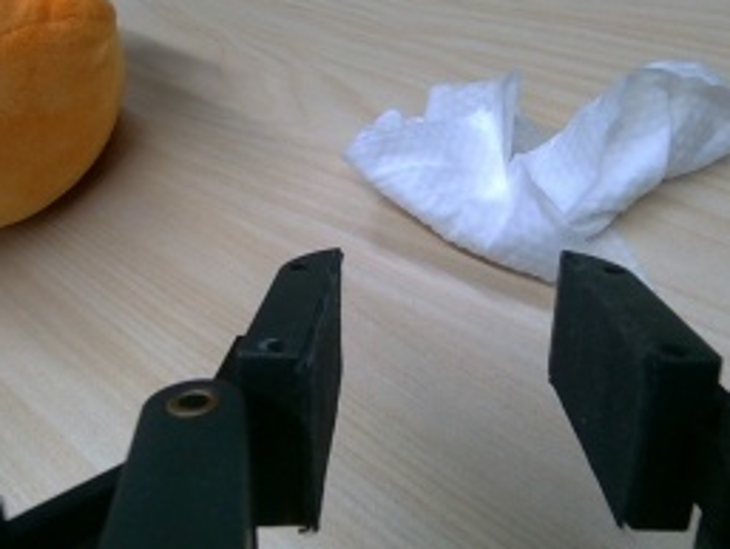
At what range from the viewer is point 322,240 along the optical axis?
19.3 centimetres

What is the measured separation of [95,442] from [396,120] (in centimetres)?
12.7

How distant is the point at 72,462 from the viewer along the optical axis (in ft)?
0.560

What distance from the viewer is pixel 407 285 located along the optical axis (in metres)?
0.177

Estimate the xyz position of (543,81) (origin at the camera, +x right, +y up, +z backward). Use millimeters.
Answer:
(62, 67, -210)

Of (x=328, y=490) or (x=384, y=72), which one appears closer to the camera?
(x=328, y=490)

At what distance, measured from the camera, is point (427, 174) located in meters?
0.175

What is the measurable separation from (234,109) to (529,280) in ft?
0.443

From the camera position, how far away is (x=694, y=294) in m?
0.156

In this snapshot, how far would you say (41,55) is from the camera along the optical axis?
0.588 feet

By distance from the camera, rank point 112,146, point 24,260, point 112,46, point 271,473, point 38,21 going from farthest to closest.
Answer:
point 112,146 → point 24,260 → point 112,46 → point 38,21 → point 271,473

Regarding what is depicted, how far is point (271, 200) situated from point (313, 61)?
71 millimetres

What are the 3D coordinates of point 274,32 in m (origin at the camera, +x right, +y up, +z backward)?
(-0.039, 0.103, -0.261)

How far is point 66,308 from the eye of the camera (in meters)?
0.202

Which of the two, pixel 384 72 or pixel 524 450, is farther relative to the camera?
pixel 384 72

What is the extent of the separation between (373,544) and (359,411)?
0.032m

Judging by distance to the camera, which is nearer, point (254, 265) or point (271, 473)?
point (271, 473)

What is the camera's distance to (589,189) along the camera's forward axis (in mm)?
164

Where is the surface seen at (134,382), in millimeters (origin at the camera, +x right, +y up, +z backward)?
(-66, -31, -180)

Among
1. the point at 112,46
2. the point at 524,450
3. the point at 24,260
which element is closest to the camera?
the point at 524,450

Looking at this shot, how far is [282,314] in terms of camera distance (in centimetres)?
8.3

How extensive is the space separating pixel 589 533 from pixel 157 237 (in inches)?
6.17

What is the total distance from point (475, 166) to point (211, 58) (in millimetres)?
145
